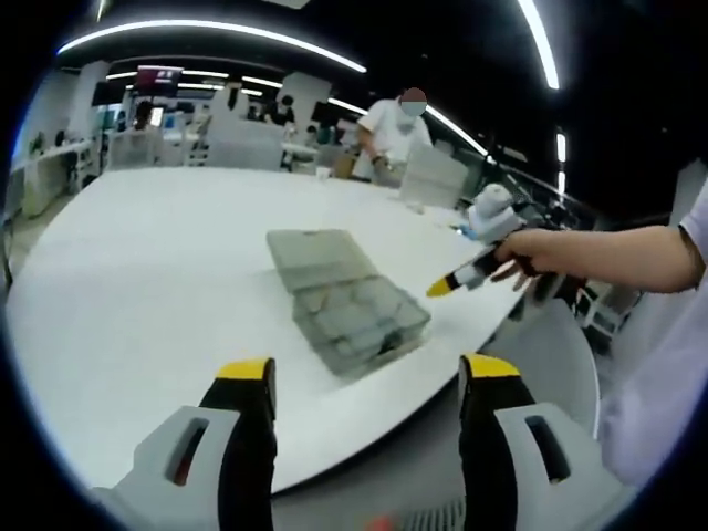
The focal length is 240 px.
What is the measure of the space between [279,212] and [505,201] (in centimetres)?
56.3

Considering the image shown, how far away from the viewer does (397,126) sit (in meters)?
1.60

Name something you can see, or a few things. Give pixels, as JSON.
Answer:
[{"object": "white table", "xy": [144, 277]}]

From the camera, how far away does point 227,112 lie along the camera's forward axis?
163.4 cm

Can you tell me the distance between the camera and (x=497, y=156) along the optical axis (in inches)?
175.26

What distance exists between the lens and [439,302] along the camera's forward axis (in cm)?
46.2

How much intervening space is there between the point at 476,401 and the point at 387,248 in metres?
0.57

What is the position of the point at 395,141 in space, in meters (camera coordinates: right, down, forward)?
(0.248, -0.886, 1.634)

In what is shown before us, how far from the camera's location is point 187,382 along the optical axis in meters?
0.16

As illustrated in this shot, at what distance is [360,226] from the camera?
73.7cm

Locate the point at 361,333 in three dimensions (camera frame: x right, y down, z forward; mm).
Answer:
(-2, 88, 261)

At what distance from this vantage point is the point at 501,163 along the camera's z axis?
445.9 centimetres

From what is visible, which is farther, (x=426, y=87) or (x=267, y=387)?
(x=426, y=87)

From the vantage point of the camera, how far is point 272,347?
0.25m

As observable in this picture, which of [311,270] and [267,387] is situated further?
[311,270]

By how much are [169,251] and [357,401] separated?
39.7 centimetres

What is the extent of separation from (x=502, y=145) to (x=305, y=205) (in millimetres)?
5483

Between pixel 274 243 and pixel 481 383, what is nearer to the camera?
pixel 481 383
